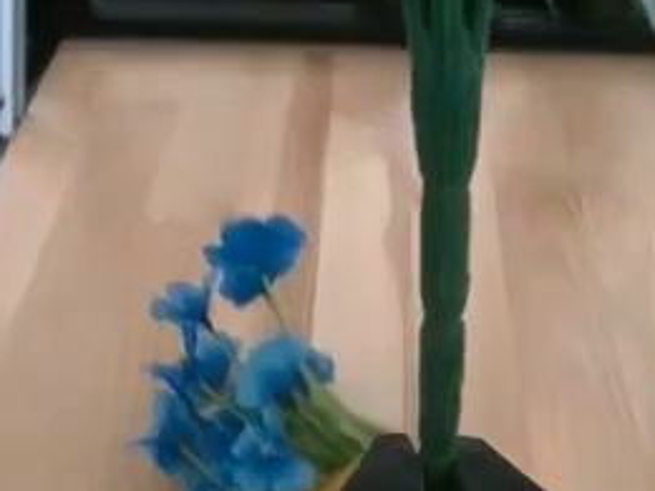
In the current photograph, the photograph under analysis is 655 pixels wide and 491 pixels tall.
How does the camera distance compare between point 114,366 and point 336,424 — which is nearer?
point 336,424

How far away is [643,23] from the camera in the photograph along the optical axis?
1.780 feet

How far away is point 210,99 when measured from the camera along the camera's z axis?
517mm

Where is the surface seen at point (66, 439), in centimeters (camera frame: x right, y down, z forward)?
(-10.7, 8.0, 33.4)

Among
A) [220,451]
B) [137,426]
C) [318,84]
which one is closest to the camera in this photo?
[220,451]

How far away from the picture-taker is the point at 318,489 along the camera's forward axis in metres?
0.29

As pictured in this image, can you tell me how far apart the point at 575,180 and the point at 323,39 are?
0.659ft

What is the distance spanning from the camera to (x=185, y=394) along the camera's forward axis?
30.0 cm

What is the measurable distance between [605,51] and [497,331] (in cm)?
26.8

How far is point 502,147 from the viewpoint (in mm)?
479

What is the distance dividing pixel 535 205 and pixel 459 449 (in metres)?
0.36

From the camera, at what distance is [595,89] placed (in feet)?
1.71

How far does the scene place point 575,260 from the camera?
409 millimetres

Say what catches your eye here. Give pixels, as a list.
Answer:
- single green stem (434, 383)

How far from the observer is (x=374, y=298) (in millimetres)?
391

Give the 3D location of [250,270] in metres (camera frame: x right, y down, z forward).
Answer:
(-0.028, 0.010, 0.299)

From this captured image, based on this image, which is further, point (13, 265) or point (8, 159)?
point (8, 159)

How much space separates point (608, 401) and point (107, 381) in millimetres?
219
